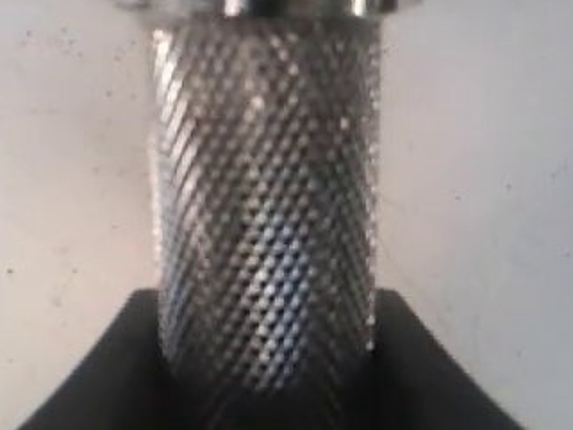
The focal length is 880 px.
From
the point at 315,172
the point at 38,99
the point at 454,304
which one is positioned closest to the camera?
the point at 315,172

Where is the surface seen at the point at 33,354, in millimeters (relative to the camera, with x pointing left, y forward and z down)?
(41, 145, 22)

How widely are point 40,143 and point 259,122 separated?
0.198ft

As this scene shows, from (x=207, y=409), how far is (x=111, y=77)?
57 millimetres

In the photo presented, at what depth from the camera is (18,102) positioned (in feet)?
0.426

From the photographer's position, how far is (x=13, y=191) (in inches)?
5.31

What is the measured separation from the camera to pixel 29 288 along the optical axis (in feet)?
0.463

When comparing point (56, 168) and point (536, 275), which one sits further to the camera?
point (536, 275)

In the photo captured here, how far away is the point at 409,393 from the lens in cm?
9.1

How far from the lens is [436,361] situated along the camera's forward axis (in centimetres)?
9.8

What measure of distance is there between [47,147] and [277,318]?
0.195 feet

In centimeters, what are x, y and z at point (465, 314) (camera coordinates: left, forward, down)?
(-3.2, 16.3, 1.8)

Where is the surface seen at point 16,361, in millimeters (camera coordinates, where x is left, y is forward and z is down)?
(44, 146, 24)

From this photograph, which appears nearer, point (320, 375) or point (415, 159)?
point (320, 375)

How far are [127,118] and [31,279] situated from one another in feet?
0.101

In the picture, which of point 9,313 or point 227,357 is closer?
point 227,357

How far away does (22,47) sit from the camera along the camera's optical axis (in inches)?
4.99

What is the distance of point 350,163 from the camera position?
0.288 ft

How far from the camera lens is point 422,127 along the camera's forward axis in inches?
5.94

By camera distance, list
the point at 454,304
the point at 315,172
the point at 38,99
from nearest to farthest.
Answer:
the point at 315,172, the point at 38,99, the point at 454,304

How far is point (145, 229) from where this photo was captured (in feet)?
0.455

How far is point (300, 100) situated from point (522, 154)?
8.4 cm
